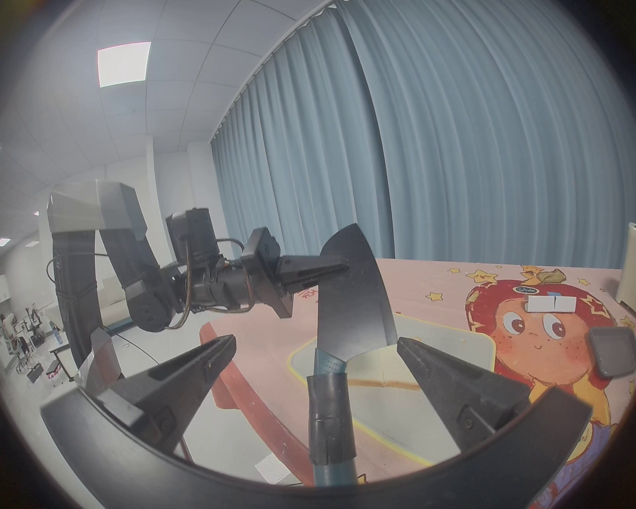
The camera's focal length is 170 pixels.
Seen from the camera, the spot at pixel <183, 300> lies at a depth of 179 millimeters.
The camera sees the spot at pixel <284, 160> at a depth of 1549 millimeters.
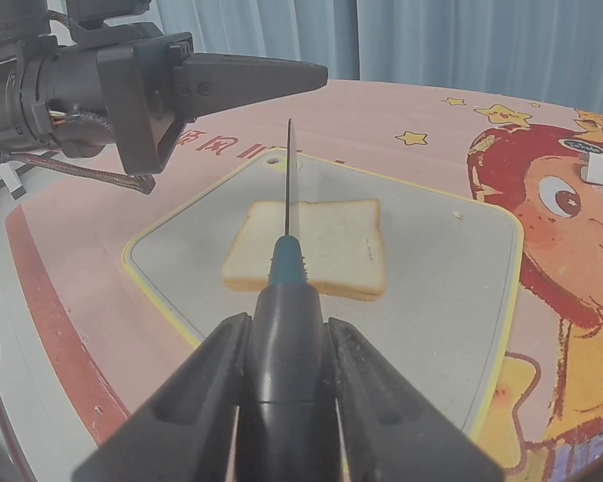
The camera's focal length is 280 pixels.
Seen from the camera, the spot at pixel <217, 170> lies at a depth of 294 millimeters.
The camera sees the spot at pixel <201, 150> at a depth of 339 millimeters.
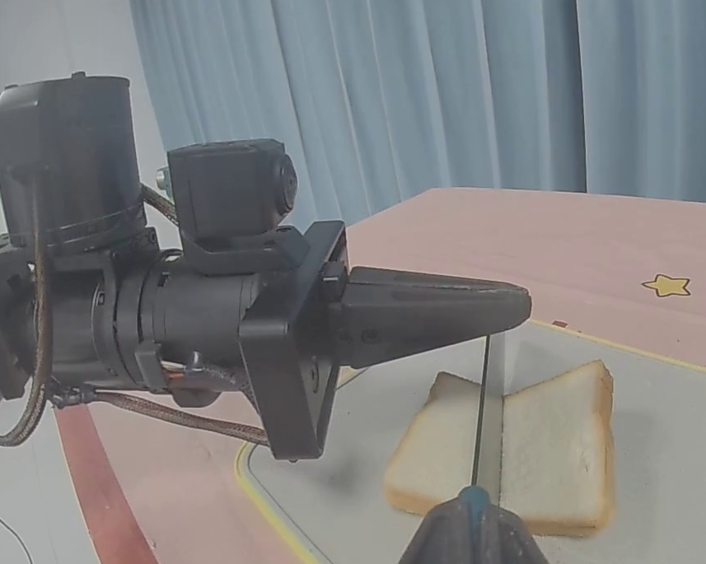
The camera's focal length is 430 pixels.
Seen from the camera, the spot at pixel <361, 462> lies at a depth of 205 millimeters.
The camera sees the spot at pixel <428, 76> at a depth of 1221 millimeters.
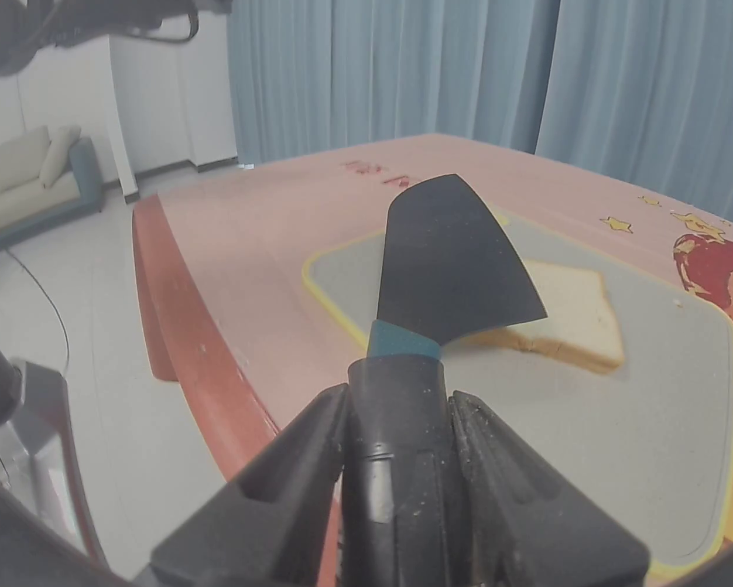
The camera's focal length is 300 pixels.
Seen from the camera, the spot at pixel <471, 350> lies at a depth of 143 millimeters.
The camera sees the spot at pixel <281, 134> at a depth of 2177 millimeters.
